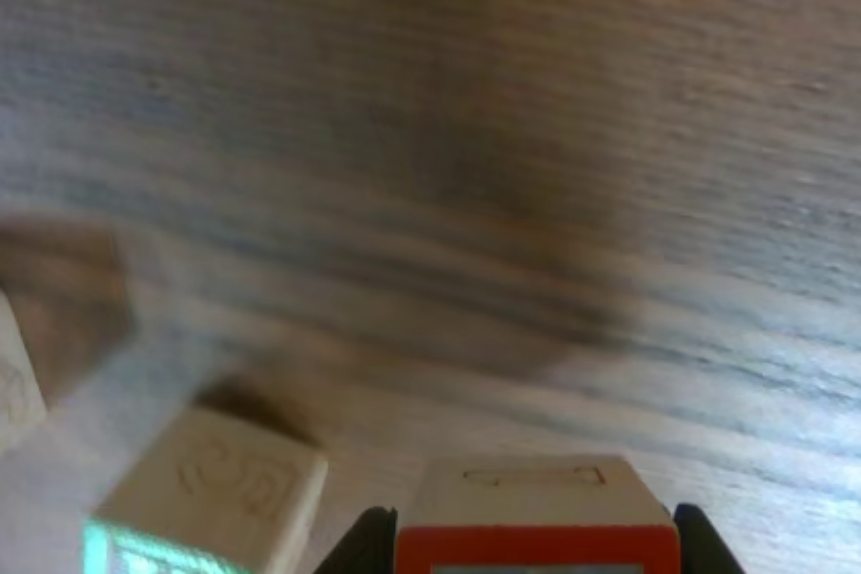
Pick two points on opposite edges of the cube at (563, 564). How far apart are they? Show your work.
True size ≈ 3.0 cm
Endpoints: (396, 564), (679, 564)
Size in the image = 679 - 396 = 283 px
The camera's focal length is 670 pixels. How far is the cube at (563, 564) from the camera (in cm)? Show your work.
Depth = focal length * true size / size in the image = 670 * 3.0 / 283 = 7.1 cm
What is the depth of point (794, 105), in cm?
9.1
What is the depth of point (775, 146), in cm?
9.4
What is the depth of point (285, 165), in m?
0.10
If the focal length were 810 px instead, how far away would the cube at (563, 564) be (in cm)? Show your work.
Depth = focal length * true size / size in the image = 810 * 3.0 / 283 = 8.6 cm
